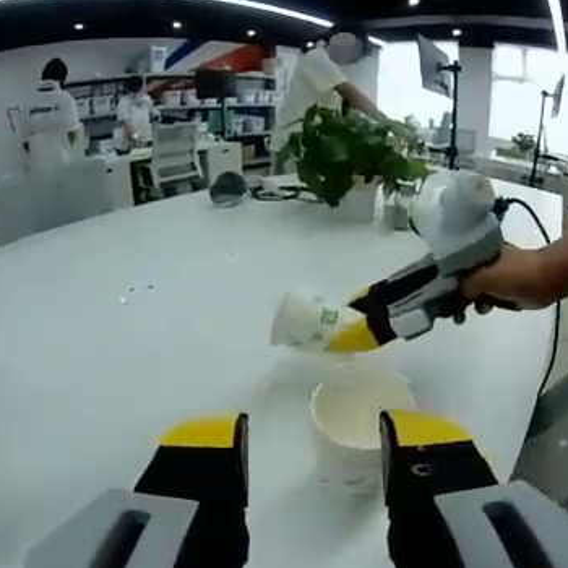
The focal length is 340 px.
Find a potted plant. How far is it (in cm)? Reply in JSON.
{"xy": [344, 154], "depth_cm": 79.3}
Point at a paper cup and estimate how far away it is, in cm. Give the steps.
Pixel: (305, 325)
Endpoints: (310, 349), (322, 300)
Apparent span = √((322 - 310)² + (349 - 300)²) = 50 px
Real span ≈ 5.1 cm
Depth = focal length × real span / apparent span = 340 × 5.1 / 50 = 34.7 cm
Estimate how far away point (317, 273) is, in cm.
65.2
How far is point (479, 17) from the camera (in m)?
3.74
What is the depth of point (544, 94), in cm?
223.3
